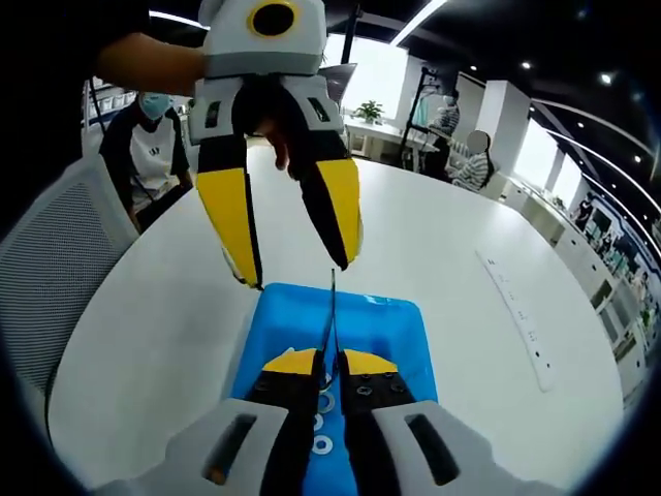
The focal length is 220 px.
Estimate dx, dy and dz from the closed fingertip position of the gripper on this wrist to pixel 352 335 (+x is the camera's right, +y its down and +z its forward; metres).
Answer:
(0.014, 0.011, 0.057)

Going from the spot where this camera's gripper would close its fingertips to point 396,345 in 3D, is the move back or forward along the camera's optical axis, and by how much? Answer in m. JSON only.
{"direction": "forward", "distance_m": 0.044}

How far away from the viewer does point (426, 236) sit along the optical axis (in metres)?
0.36

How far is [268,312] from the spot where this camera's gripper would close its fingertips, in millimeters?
59

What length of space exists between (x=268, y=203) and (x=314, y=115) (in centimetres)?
27.5

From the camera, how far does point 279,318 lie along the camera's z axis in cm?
16.9

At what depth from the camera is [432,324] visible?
0.21 metres

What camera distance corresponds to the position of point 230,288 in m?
0.21

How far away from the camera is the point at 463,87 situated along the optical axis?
8.584 ft

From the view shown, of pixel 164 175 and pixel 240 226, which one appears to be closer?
pixel 240 226

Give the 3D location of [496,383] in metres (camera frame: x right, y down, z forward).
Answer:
(0.179, 0.143, 0.154)

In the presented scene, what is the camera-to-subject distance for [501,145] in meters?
2.65

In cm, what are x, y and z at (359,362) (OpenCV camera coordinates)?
(1.4, 5.3, 9.6)

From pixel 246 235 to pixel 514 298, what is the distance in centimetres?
40.1

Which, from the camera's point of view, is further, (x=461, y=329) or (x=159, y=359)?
(x=461, y=329)

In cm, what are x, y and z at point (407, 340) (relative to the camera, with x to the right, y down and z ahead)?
(6.0, 7.0, 15.6)

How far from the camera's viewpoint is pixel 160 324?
15.3 centimetres

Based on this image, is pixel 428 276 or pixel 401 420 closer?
pixel 401 420

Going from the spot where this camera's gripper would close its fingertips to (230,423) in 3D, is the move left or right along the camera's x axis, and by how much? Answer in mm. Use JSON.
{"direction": "left", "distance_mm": 33}

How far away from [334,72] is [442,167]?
1847mm

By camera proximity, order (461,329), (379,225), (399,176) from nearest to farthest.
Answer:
(461,329) → (379,225) → (399,176)

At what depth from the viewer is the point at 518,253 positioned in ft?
1.31

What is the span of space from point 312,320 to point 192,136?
0.15 meters

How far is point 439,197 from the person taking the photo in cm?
55.2

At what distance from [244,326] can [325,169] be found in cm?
15.5

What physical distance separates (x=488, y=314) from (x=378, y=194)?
33.4 centimetres

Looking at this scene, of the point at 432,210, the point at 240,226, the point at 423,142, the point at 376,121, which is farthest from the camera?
the point at 376,121
